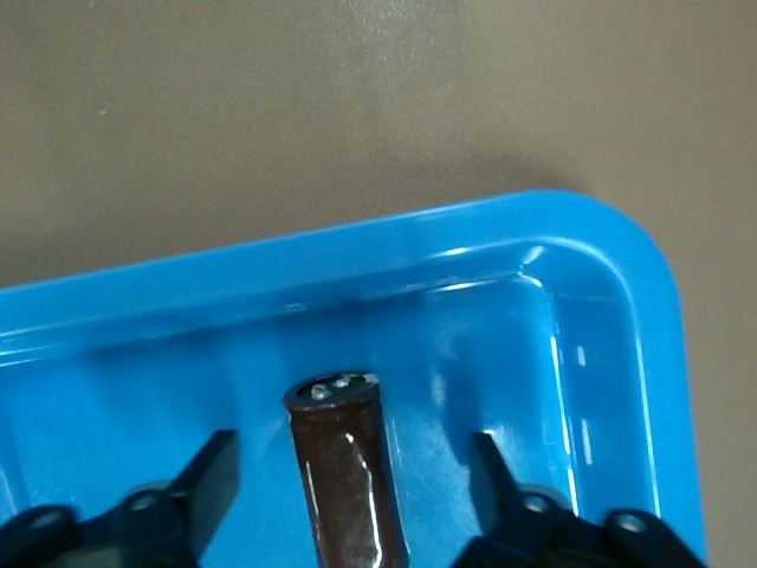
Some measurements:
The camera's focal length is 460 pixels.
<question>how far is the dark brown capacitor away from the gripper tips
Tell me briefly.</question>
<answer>Right now, the dark brown capacitor is 0.036 meters from the gripper tips.</answer>
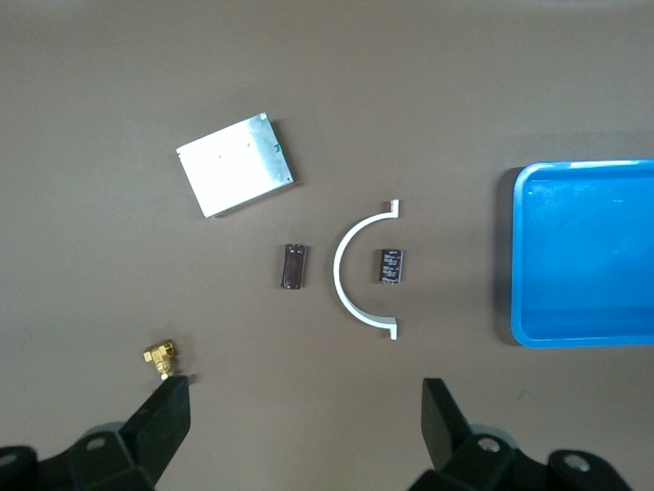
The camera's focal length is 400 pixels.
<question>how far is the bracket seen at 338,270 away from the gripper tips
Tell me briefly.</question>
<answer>Right now, the bracket seen at 338,270 is 0.419 meters from the gripper tips.</answer>
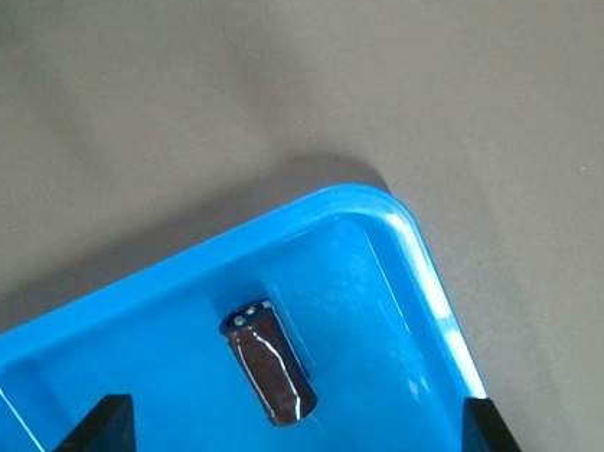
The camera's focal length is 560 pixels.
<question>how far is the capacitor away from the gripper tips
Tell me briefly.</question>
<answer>Right now, the capacitor is 0.117 meters from the gripper tips.</answer>
